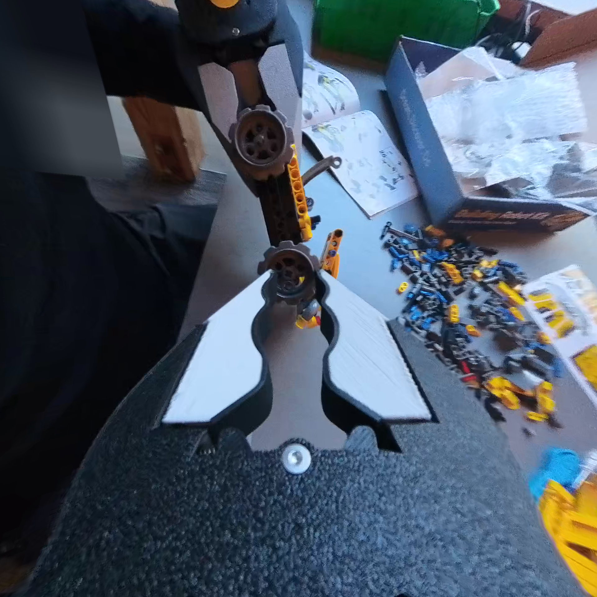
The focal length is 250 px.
How far does the camera sit from point (95, 391)?
1) 107 cm
2) 39 cm
3) 65 cm
4) 24 cm
Answer: 4
I'd like the distance from the camera to point (500, 244).
1) 18 cm
2) 36 cm
Answer: 2
Judging from the image, how far is point (95, 391) from point (500, 244)?
1) 24 cm
2) 52 cm
Answer: 2
Seen from the camera, which is farther off, point (21, 504) or point (521, 89)?
1) point (21, 504)
2) point (521, 89)
Answer: 2
From the camera, how far is point (317, 182)?
1) 13 cm
2) 58 cm
3) 21 cm
4) 35 cm
Answer: 4
